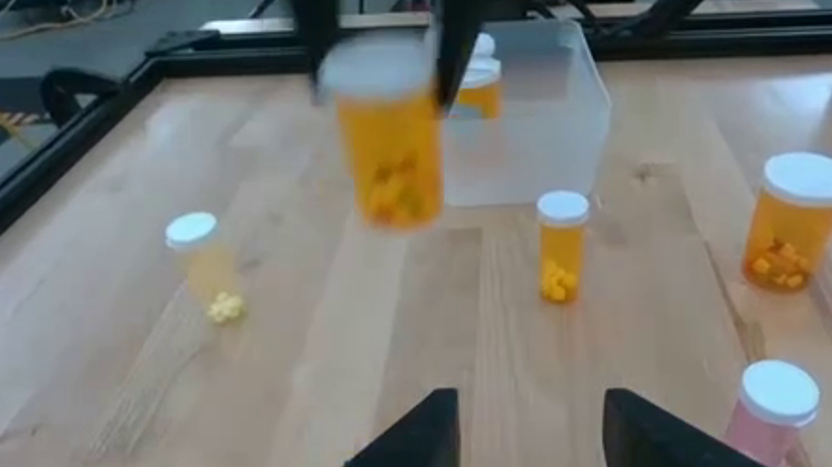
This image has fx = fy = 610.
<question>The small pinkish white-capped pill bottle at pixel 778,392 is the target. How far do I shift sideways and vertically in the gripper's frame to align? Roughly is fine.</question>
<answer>You'd move 97 millimetres right and 46 millimetres down.</answer>
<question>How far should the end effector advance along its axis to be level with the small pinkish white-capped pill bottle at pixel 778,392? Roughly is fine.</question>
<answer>Looks like 99 millimetres.</answer>
